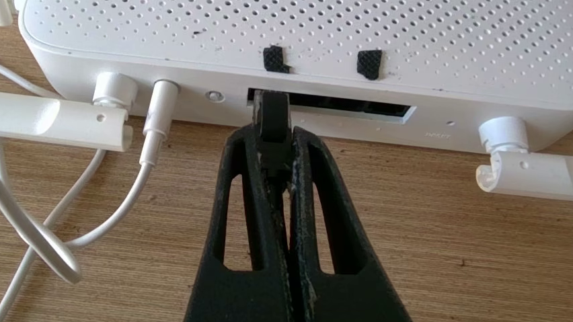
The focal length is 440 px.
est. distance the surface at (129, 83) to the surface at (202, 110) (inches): 1.1
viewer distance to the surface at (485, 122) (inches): 5.6
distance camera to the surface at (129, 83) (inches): 4.9
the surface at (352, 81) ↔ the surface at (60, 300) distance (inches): 4.3
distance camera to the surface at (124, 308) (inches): 5.0
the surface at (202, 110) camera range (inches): 5.7
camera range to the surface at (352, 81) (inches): 5.0
